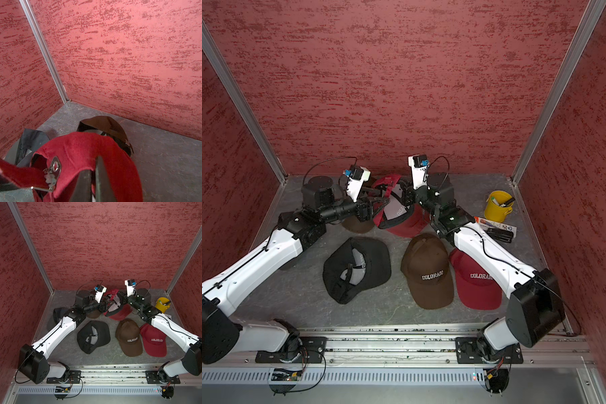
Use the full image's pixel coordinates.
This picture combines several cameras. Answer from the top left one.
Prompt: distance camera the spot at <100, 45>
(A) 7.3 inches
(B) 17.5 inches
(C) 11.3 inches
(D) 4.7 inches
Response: (B) 17.5 inches

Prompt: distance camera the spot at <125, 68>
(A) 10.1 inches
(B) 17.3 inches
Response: (B) 17.3 inches

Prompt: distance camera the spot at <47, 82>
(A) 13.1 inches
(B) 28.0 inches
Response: (B) 28.0 inches

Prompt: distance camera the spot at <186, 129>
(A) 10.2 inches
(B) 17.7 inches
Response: (B) 17.7 inches

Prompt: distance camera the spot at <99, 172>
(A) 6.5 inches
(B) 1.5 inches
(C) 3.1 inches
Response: (C) 3.1 inches

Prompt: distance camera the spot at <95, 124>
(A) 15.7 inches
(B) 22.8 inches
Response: (A) 15.7 inches

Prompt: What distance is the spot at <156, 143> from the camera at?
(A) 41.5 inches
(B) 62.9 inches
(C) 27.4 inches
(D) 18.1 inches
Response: (D) 18.1 inches

